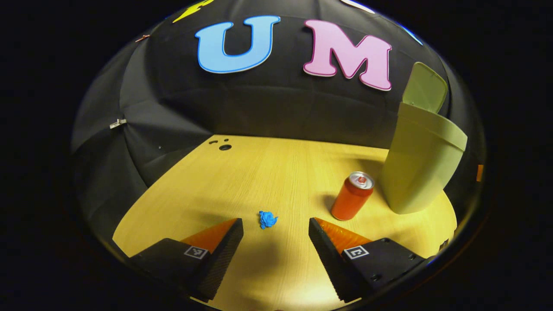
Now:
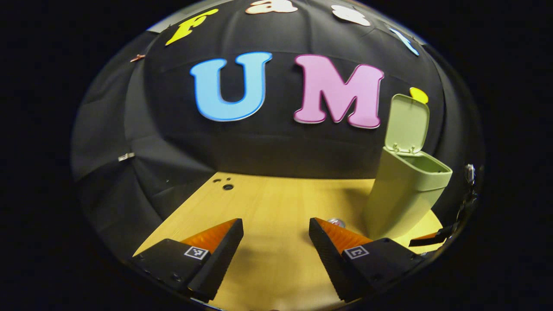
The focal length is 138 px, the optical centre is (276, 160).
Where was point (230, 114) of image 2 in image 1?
[233, 65]
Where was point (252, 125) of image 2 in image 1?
[257, 77]
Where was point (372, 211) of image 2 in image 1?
[392, 174]
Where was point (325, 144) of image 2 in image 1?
[336, 101]
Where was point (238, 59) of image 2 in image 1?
[246, 21]
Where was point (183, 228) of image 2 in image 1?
[170, 196]
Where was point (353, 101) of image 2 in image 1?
[364, 62]
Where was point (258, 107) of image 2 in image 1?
[265, 58]
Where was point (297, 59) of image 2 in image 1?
[306, 22]
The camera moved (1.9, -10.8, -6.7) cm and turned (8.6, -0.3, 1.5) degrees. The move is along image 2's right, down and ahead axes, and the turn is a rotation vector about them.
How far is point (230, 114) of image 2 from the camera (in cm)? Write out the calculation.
Match in image 1: (233, 65)
Lens distortion: too large to triangulate
Depth by eye ~ 49.1 cm
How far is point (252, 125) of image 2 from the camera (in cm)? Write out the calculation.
Match in image 1: (257, 77)
Lens distortion: too large to triangulate
Depth by eye ~ 52.1 cm
